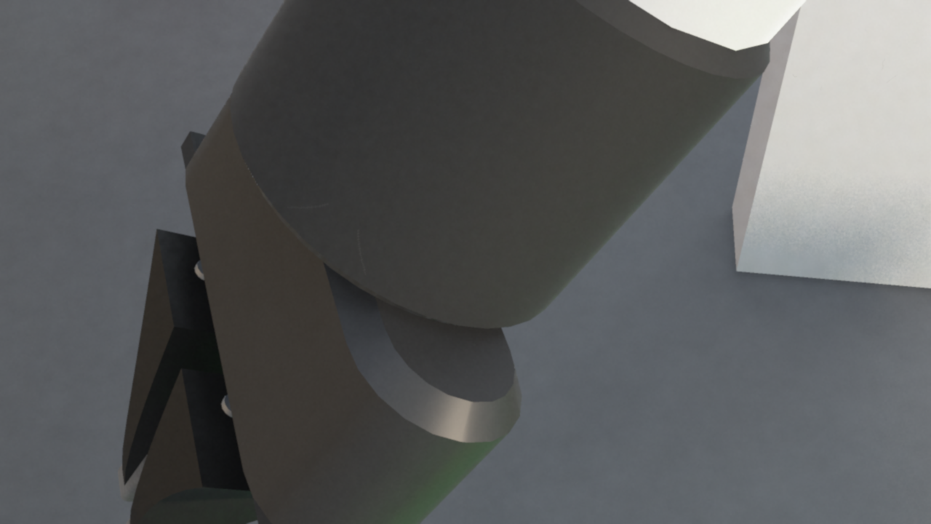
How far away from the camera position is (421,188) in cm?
17.9

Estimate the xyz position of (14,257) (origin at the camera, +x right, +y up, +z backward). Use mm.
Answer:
(-741, 7, -1995)

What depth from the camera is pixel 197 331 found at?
242 millimetres

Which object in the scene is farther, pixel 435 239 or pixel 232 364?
pixel 232 364

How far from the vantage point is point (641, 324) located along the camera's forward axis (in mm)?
1910

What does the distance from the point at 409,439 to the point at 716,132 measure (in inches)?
83.92

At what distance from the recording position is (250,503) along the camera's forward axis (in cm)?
24.6

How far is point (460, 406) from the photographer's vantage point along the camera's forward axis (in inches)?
7.49

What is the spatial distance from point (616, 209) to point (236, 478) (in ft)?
0.286

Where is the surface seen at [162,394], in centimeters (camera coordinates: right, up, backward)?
(-6.3, -2.8, -25.4)

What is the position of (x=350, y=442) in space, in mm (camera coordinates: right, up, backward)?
(-18, -29, -192)

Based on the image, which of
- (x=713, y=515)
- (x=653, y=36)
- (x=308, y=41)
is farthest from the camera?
(x=713, y=515)

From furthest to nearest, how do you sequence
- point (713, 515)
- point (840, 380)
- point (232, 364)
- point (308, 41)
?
point (840, 380) → point (713, 515) → point (232, 364) → point (308, 41)

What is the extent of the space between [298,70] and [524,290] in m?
0.050

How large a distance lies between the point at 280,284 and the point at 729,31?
8.9 centimetres

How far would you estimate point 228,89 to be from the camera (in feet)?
7.626

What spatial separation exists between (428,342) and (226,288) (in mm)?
52

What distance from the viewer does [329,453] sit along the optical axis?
195 millimetres

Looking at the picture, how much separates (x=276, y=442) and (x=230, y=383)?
0.021 metres

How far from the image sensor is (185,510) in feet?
0.824

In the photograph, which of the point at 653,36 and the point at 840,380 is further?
the point at 840,380

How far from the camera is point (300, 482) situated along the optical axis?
20.0 cm

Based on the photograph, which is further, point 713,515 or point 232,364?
point 713,515
